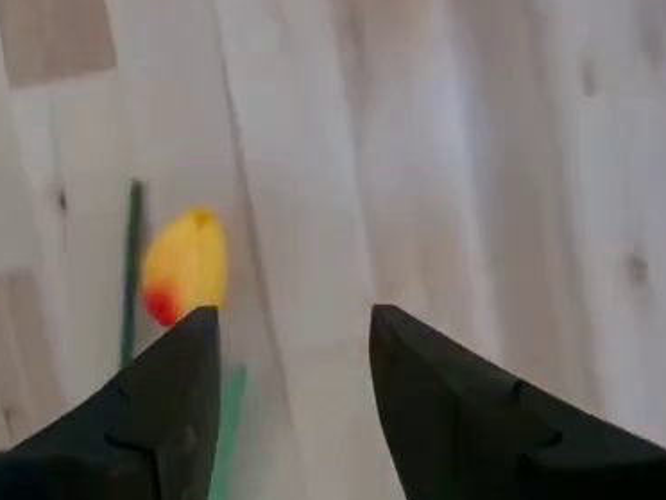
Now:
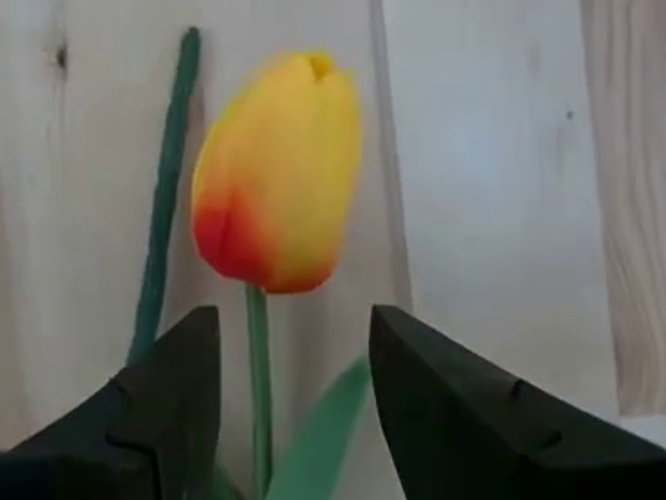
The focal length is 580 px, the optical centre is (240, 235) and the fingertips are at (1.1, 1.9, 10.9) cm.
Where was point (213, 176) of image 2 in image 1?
[153, 282]
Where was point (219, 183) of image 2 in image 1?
[156, 286]
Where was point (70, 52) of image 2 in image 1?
[67, 196]
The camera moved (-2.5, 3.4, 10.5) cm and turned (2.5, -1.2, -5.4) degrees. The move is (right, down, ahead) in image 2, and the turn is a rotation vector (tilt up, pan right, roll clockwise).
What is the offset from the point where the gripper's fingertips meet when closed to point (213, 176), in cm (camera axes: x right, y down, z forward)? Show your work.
In image 1: (153, 282)
Lens distortion: small
With the camera's turn undone = (153, 282) rotated by (-2.5, 1.2, 5.4) degrees = (160, 300)
Disparity in y = 300 − 176 = 124 px
Pixels from centre = 300 − 235 = 65 px
Depth = (focal length × move down − pixels from centre × move ahead) / disparity = (580 × 3.4 − 65 × 10.5) / 124 = (1972 − 682.5) / 124 = 1289.5 / 124 = 10.4 cm
Right of the camera = (x − centre x) × depth / focal length = (213 − 240) × 10.4 / 580 = -0.5 cm
Down from the camera = (y − centre y) × depth / focal length = (176 − 235) × 10.4 / 580 = -1.1 cm
Offset = (right, down, depth) − fingertips = (-0.5, -1.1, 10.4) − (1.1, 1.9, 10.9) = (-1.6, -3.0, -0.5) cm
Is that point where the fingertips would close? no
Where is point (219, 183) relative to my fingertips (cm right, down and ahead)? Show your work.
In image 1: (156, 286)
Lens distortion: small
With the camera's turn undone = (156, 286) rotated by (-2.5, 1.2, 5.4) degrees = (162, 304)
Disparity in y = 304 − 183 = 121 px
Pixels from centre = 304 − 235 = 69 px
Depth = (focal length × move down − pixels from centre × move ahead) / disparity = (580 × 3.4 − 69 × 10.5) / 121 = (1972 − 724.5) / 121 = 1247.5 / 121 = 10.3 cm
Right of the camera = (x − centre x) × depth / focal length = (219 − 240) × 10.3 / 580 = -0.4 cm
Down from the camera = (y − centre y) × depth / focal length = (183 − 235) × 10.3 / 580 = -0.9 cm
Offset = (right, down, depth) − fingertips = (-0.4, -0.9, 10.3) − (1.1, 1.9, 10.9) = (-1.5, -2.8, -0.6) cm
Is that point where the fingertips would close? no
